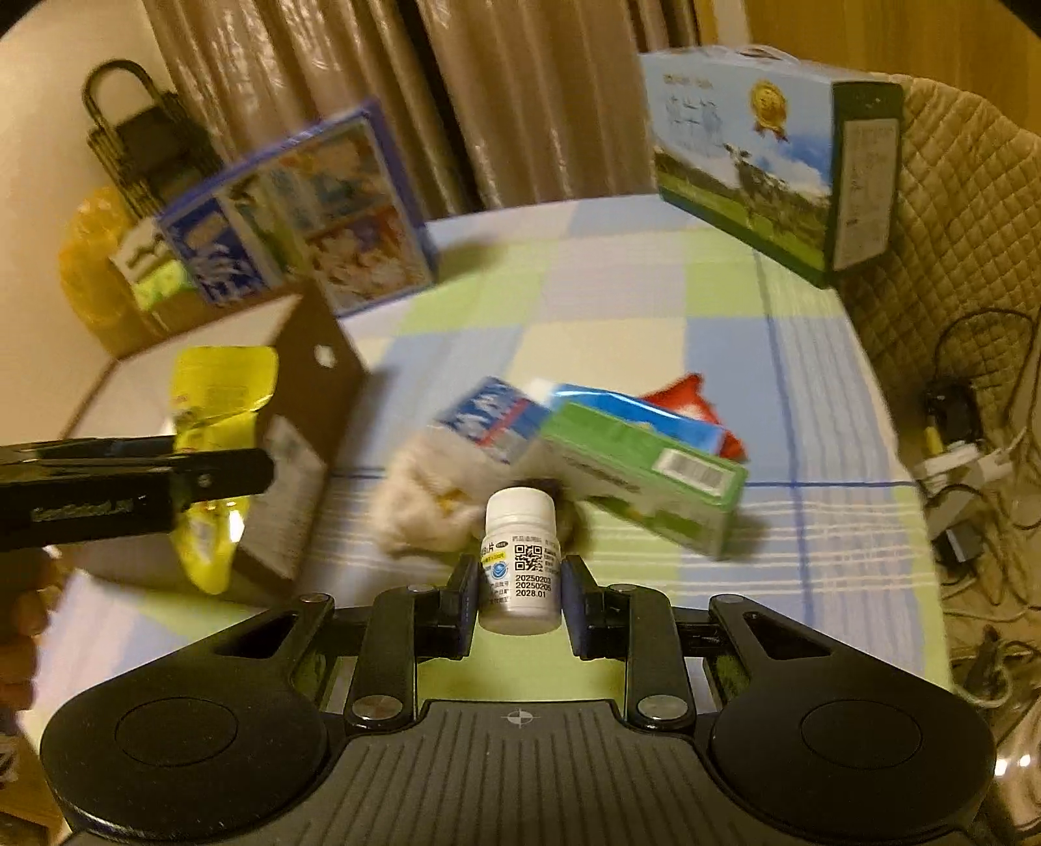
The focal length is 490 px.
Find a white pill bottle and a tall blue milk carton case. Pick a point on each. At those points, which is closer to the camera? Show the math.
White pill bottle: pixel (522, 547), depth ≈ 13.5 cm
Tall blue milk carton case: pixel (779, 148), depth ≈ 33.0 cm
Depths: 13.5 < 33.0
Answer: white pill bottle
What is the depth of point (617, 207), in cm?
57.5
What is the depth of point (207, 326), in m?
0.416
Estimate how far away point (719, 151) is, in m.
0.409
